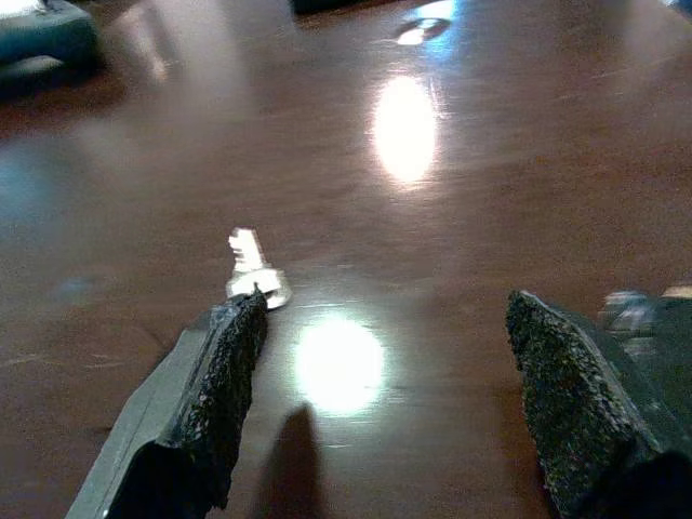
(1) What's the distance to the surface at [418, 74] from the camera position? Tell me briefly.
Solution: In camera coordinates, the surface at [418, 74] has a depth of 252 mm.
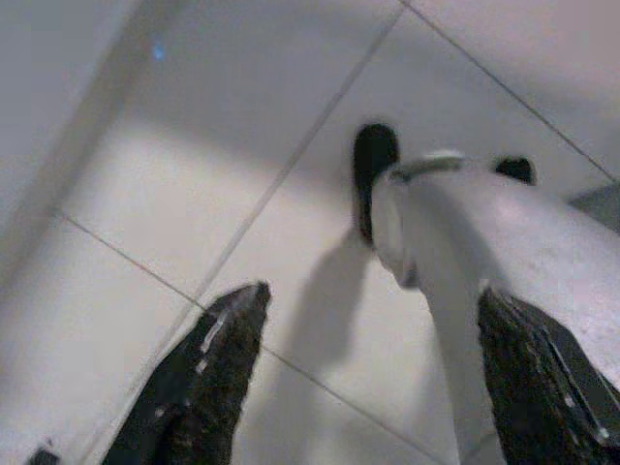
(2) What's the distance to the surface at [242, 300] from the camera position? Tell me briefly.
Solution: In camera coordinates, the surface at [242, 300] has a depth of 102 mm.
